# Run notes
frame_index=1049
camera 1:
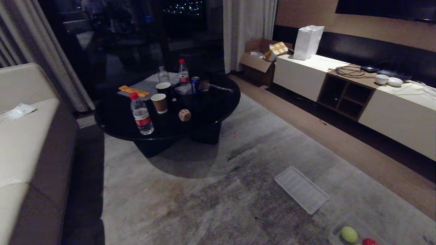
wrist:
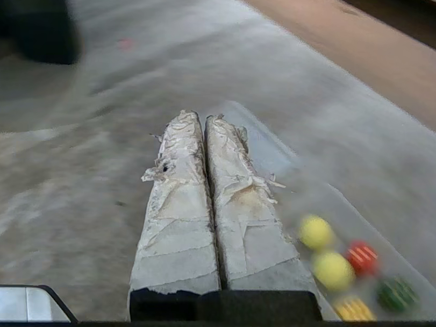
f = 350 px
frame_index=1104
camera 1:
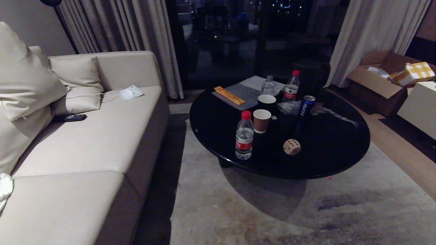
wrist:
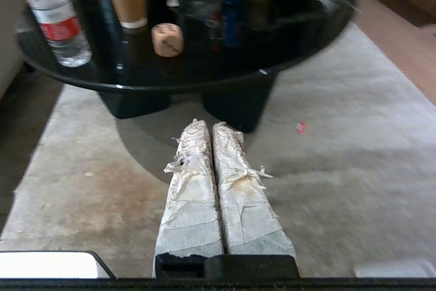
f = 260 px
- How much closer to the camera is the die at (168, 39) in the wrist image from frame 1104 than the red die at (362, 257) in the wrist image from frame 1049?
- 14.6 centimeters
